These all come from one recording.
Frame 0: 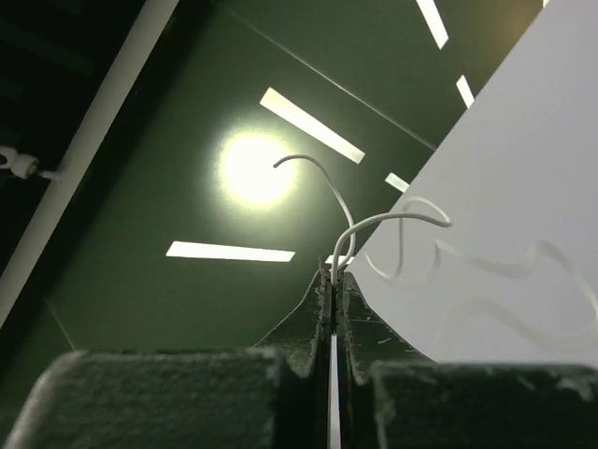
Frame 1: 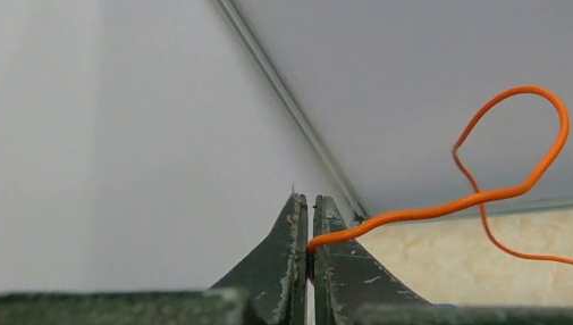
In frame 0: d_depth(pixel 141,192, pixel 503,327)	2.9 feet
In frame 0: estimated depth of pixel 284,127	4.6 feet
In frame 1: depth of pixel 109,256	2.4 feet
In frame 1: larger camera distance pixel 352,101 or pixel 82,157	Pixel 352,101
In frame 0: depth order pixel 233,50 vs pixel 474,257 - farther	Pixel 233,50
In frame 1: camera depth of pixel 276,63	3.4 feet
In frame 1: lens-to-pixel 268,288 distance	0.3 feet
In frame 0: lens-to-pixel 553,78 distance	1.9 feet
